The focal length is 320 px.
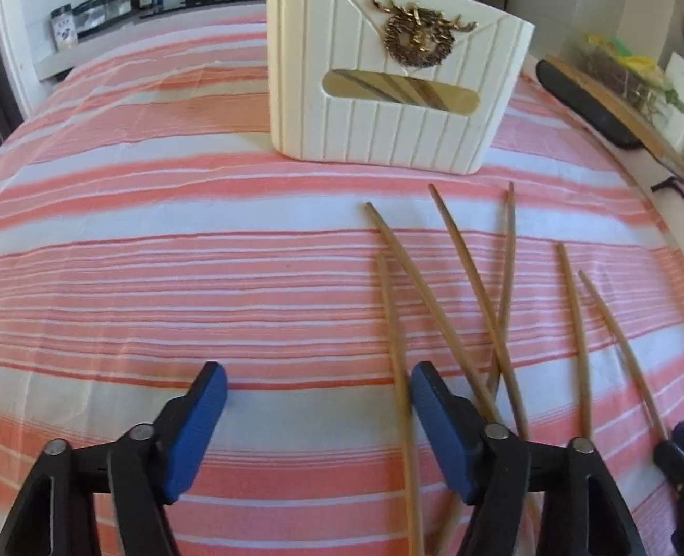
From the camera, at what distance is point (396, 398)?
0.120 metres

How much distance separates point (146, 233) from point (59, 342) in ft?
0.255

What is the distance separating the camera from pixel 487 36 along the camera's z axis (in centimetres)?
12.8

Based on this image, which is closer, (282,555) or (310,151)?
(282,555)

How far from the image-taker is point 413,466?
10.5cm

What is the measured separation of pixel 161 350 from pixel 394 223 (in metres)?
0.135

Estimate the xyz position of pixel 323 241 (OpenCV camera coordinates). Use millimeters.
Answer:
(-9, -19, 163)

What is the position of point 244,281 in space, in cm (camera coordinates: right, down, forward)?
(-4.5, 0.1, 14.5)

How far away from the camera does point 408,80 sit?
0.157 metres

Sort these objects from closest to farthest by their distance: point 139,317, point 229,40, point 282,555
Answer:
point 282,555, point 139,317, point 229,40

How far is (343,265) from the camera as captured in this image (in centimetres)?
15.5

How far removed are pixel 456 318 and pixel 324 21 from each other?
16.4 cm

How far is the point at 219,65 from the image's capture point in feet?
1.001

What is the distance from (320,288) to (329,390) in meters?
0.048

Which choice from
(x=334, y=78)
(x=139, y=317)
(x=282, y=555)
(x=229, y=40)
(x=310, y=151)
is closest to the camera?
(x=282, y=555)

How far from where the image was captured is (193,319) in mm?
130

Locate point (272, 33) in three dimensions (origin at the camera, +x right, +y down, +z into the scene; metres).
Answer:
(-0.035, -0.137, 0.139)

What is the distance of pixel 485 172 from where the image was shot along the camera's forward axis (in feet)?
0.728

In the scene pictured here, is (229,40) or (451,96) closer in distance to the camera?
(451,96)

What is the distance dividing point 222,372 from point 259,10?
1.934ft

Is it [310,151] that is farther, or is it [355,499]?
[310,151]

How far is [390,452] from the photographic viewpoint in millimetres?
108

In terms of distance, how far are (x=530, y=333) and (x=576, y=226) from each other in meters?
0.127
